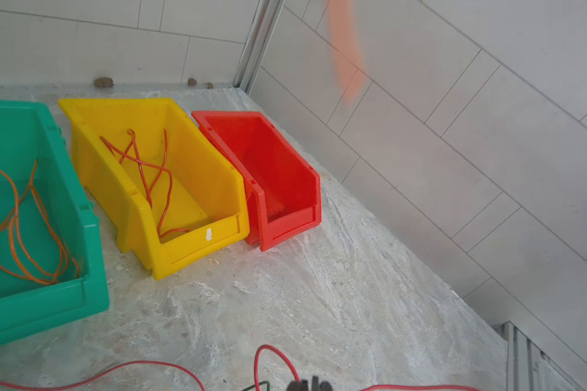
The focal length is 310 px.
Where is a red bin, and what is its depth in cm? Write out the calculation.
Position in the image: (290, 223)
Edges: (241, 112), (294, 235)
Span in pixels = √((294 − 241)² + (235 − 112)²) = 134 px
Physical span ≈ 18.0 cm
Depth = focal length × physical span / span in pixels = 310 × 18.0 / 134 = 41.6 cm
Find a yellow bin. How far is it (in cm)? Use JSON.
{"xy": [189, 248], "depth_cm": 30.1}
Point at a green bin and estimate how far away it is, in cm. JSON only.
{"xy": [1, 320], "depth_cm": 19.7}
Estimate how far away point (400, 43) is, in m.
0.520
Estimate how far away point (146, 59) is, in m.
0.503
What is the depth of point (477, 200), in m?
0.541
